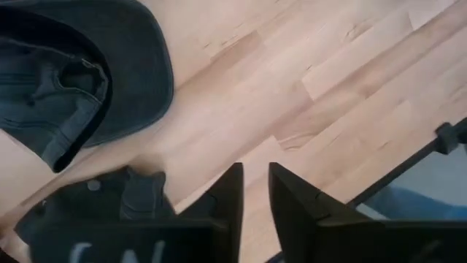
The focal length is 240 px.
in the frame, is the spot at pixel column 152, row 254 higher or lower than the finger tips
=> lower
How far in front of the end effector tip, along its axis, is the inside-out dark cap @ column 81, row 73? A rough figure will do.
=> 19 centimetres
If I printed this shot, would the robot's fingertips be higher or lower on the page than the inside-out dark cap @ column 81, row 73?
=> lower
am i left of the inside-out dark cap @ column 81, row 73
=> no
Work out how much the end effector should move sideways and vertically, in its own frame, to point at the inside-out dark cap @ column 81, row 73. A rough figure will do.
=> left by 19 centimetres, then up by 3 centimetres
